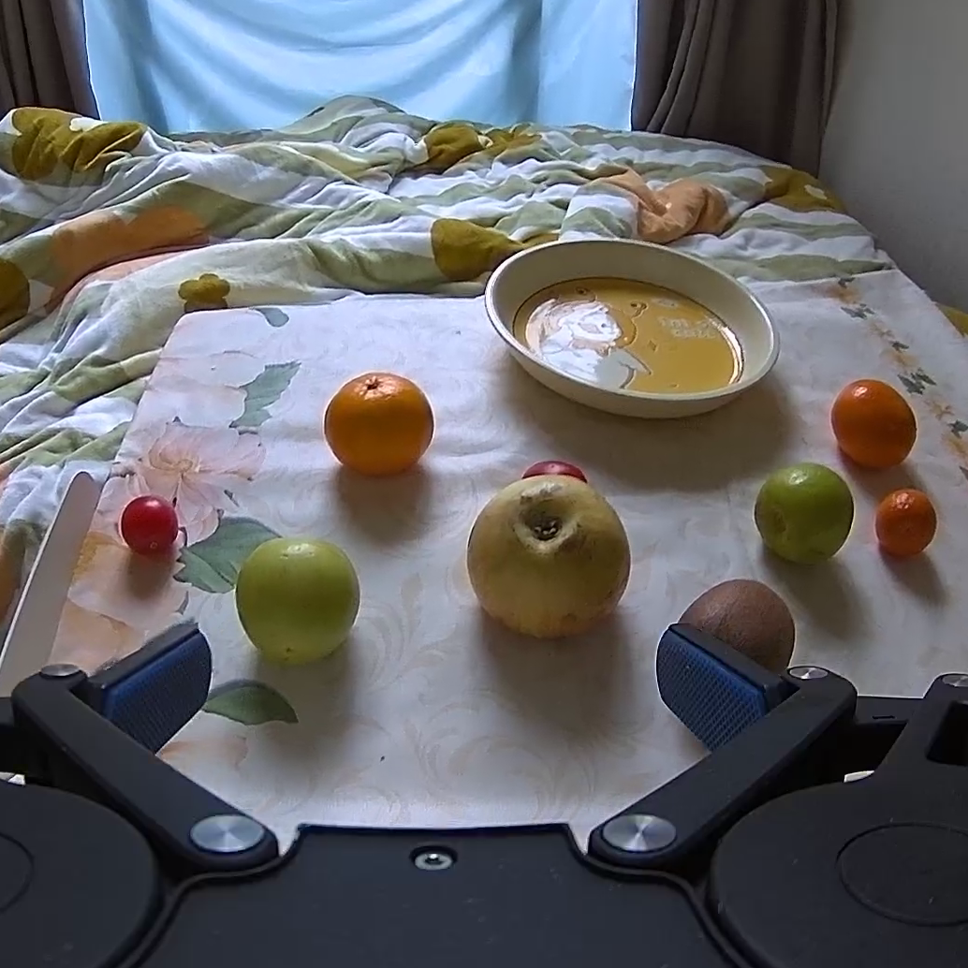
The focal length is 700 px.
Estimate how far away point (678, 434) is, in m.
0.400
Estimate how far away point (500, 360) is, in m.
0.454
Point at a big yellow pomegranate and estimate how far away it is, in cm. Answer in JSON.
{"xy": [548, 561], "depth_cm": 27.6}
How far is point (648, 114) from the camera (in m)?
1.431
